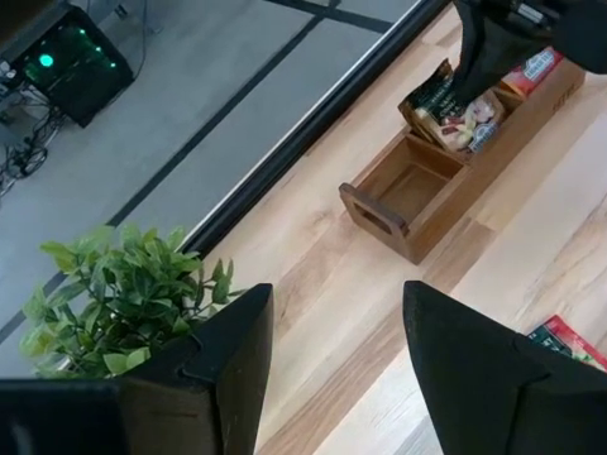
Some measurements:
### Give the depth of the spot at (253, 212) relative to the camera.
Approx. 45.9 cm.

### please estimate depth for the spot at (262, 367)
Approx. 9.2 cm.

### Which sits further from the lens, the spot at (377, 48) or the spot at (320, 393)?
The spot at (377, 48).

### How much farther into the scene does the spot at (168, 133) lie than the spot at (101, 282)?
Approx. 188.1 cm.

### Say the depth of the spot at (29, 53).
Approx. 220.2 cm.

